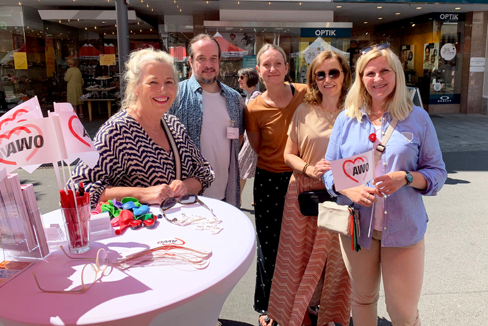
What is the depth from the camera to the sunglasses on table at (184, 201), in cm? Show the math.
Edges: (160, 205), (215, 215)
Physical size across the line of sight ≈ 29.5 cm
Size in the image = √((215 − 160)² + (215 − 205)²) = 56 px
Focal length ≈ 400 px
Depth = focal length × physical size / size in the image = 400 × 29.5 / 56 = 210.7 cm
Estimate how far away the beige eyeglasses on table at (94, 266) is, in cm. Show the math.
Edges: (32, 271), (104, 273)
Physical size across the line of sight ≈ 25.7 cm
Size in the image = √((104 − 32)² + (273 − 271)²) = 72 px
Depth = focal length × physical size / size in the image = 400 × 25.7 / 72 = 142.8 cm
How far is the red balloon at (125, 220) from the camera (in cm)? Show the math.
Edges: (131, 212), (115, 233)
Physical size across the line of sight ≈ 12.6 cm
Size in the image = √((131 − 115)² + (233 − 212)²) = 26 px
Depth = focal length × physical size / size in the image = 400 × 12.6 / 26 = 193.8 cm
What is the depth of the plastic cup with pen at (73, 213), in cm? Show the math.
Edges: (80, 183), (85, 252)
Physical size across the line of sight ≈ 27.1 cm
Size in the image = √((85 − 80)² + (252 − 183)²) = 69 px
Depth = focal length × physical size / size in the image = 400 × 27.1 / 69 = 157.1 cm
